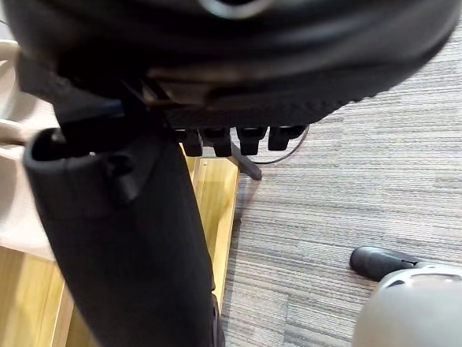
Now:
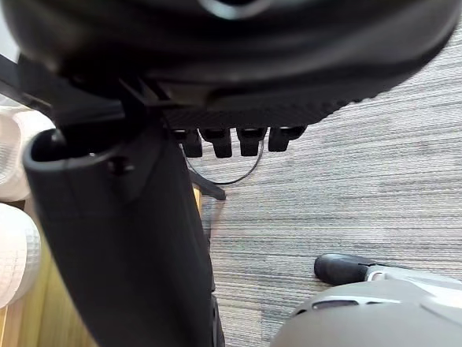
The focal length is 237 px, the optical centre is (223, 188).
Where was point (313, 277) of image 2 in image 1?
[347, 269]
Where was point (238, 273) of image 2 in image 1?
[267, 255]
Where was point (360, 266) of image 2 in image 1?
[404, 263]
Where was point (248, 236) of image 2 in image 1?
[281, 220]
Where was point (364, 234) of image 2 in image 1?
[410, 230]
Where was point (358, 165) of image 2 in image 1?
[414, 155]
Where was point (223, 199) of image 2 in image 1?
[259, 180]
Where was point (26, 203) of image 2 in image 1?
hidden
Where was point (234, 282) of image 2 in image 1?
[263, 264]
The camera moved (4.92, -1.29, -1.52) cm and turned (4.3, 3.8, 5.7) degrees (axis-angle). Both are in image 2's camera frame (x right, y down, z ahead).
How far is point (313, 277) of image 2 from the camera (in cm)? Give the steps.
Same point in image 1: (347, 269)
Lens distortion: small
Without the rotation = (347, 269) rotated by (-4.3, -3.8, -5.7) degrees = (339, 274)
Shift in x = 339 - 313 = 26 px
Pixels from centre = 339 - 223 = 116 px
Depth = (focal length * move right - pixels from centre * move ahead) / shift = (237 * 4.92 - 116 * (-1.52)) / 26 = (1166.04 - (-176.32)) / 26 = 1342.36 / 26 = 51.6 cm
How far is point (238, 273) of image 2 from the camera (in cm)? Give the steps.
Same point in image 1: (267, 255)
Lens distortion: small
Without the rotation = (267, 255) rotated by (-4.3, -3.8, -5.7) degrees = (259, 270)
Shift in x = 259 - 238 = 21 px
Pixels from centre = 259 - 223 = 36 px
Depth = (focal length * move right - pixels from centre * move ahead) / shift = (237 * 4.92 - 36 * (-1.52)) / 21 = (1166.04 - (-54.72)) / 21 = 1220.76 / 21 = 58.1 cm
